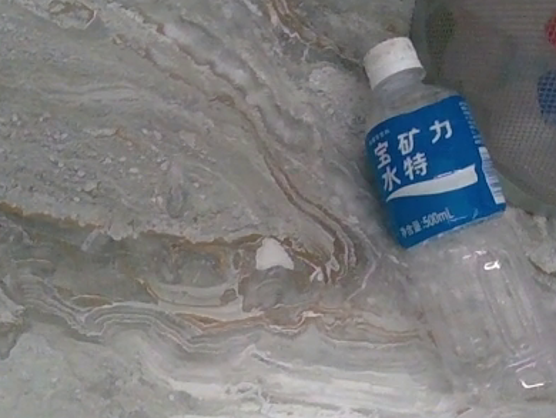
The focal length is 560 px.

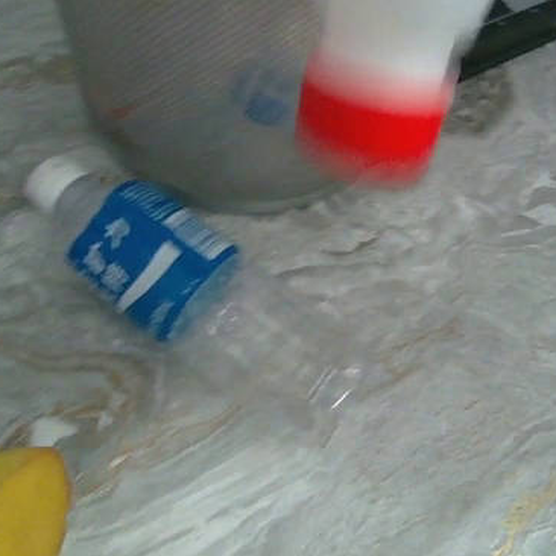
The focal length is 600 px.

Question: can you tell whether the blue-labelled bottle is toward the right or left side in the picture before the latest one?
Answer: right

